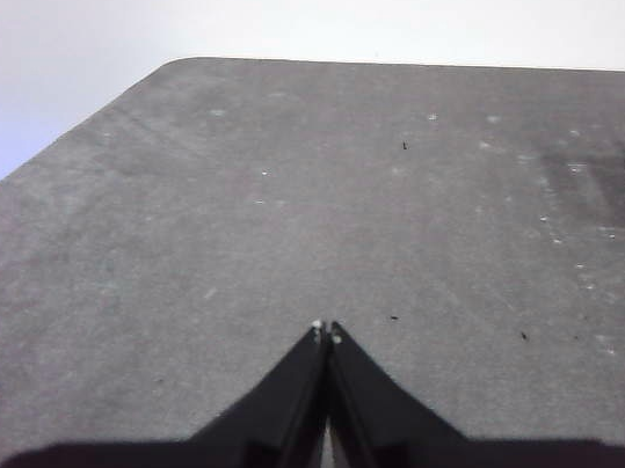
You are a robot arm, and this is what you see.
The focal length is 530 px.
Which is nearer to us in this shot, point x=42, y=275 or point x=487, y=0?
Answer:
Point x=42, y=275
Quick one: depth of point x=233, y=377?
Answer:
~10.9 inches
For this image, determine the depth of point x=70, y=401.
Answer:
~10.4 inches
